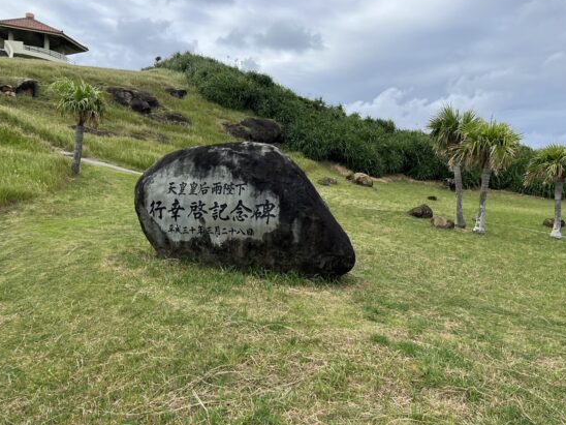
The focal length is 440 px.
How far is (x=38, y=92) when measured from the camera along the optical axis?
31281 mm

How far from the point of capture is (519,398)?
4110 millimetres

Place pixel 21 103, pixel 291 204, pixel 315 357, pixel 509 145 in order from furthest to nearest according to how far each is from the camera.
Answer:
pixel 21 103
pixel 509 145
pixel 291 204
pixel 315 357

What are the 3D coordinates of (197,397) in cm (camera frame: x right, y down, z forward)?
(-77, 168, 404)

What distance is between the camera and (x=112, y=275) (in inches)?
301

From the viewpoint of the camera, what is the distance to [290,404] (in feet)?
12.8

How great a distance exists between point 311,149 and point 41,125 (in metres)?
19.6

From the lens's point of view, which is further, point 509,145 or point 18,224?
point 509,145

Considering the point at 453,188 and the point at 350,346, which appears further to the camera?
the point at 453,188

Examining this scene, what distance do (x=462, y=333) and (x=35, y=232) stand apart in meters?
10.4

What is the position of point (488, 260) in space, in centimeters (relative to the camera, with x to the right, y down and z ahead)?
(597, 138, 1255)

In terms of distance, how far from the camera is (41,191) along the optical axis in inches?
606

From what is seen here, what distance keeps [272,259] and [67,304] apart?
10.8 feet

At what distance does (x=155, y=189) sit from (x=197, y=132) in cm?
2680

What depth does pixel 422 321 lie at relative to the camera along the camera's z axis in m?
6.45

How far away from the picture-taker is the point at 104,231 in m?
11.7

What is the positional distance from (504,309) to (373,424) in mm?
5625

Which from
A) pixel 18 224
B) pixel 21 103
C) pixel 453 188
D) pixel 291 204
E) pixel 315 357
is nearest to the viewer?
pixel 315 357

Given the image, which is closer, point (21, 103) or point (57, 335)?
point (57, 335)

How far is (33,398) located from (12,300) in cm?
329

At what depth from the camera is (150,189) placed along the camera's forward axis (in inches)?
339

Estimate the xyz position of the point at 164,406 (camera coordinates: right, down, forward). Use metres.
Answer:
(-1.05, 1.73, 3.98)

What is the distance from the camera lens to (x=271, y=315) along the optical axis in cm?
592
